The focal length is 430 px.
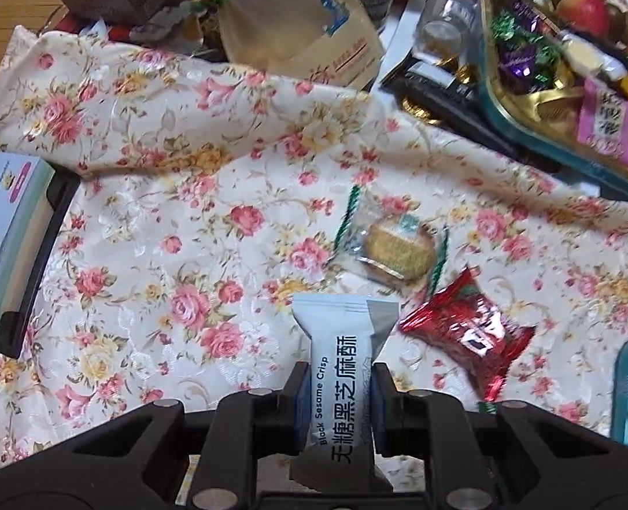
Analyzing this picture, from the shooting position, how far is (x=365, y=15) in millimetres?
353

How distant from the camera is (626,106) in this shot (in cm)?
29.9

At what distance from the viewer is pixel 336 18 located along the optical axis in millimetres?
308

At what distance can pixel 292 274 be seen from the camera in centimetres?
29.7

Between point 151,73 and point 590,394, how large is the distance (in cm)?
41.4

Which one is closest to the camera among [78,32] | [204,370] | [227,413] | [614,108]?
[227,413]

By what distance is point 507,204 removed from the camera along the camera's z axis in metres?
0.333

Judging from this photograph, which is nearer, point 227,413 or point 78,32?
point 227,413

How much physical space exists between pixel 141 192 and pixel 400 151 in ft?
0.649

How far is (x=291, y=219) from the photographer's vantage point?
0.314 m

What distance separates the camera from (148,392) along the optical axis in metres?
0.259

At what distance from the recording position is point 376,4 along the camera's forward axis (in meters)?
0.361

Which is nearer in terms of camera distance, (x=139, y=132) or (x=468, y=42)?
(x=139, y=132)

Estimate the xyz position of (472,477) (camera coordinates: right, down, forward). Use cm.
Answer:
(2.6, 3.7, 6.1)

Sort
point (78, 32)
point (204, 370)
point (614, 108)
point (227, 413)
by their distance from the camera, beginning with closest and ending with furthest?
point (227, 413) < point (204, 370) < point (614, 108) < point (78, 32)

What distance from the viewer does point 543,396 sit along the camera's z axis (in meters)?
0.277

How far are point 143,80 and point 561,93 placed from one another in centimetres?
33.3

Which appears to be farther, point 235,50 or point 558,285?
point 558,285

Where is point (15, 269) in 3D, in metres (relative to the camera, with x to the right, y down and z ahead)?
(-0.218, 0.008, 0.259)

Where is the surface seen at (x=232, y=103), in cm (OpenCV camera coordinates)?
(-5.6, -10.3, 27.8)

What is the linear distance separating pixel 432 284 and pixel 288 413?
20.7cm

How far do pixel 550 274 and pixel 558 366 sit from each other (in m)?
0.077

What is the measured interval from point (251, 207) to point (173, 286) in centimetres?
8.1
